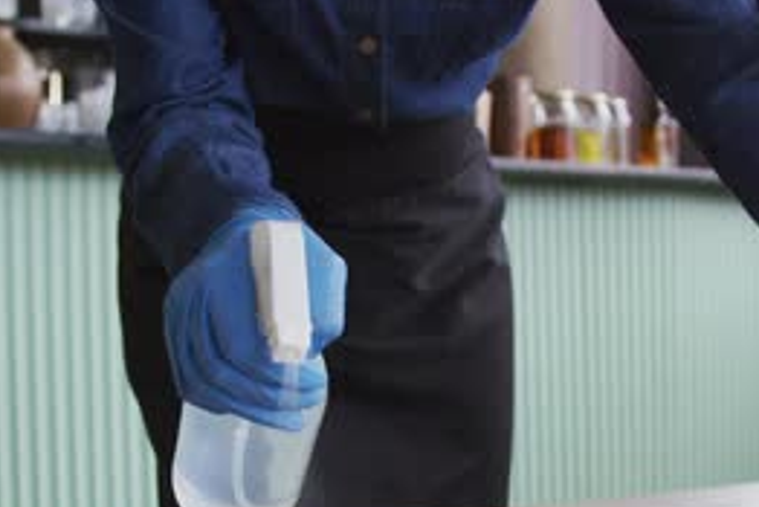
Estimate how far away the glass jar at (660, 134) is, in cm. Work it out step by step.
Opposite edges: (657, 99), (654, 167)
Real size ≈ 14.9 cm
Size in pixels = sqrt((657 - 654)^2 + (167 - 99)^2) = 68 px
Focal length ≈ 1680 px
Depth = focal length * real size / size in pixels = 1680 * 14.9 / 68 = 368.1 cm
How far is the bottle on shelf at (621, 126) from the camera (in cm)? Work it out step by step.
Opposite edges: (617, 95), (625, 166)
Real size ≈ 14.8 cm
Size in pixels = sqrt((625 - 617)^2 + (166 - 95)^2) = 71 px
Depth = focal length * real size / size in pixels = 1680 * 14.8 / 71 = 350.2 cm
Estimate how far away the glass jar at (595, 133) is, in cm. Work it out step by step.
Opposite edges: (592, 92), (594, 165)
Real size ≈ 14.5 cm
Size in pixels = sqrt((594 - 592)^2 + (165 - 92)^2) = 73 px
Depth = focal length * real size / size in pixels = 1680 * 14.5 / 73 = 333.7 cm
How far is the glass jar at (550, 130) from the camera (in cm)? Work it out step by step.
Opposite edges: (550, 90), (555, 161)
Real size ≈ 13.9 cm
Size in pixels = sqrt((555 - 550)^2 + (161 - 90)^2) = 71 px
Depth = focal length * real size / size in pixels = 1680 * 13.9 / 71 = 328.9 cm
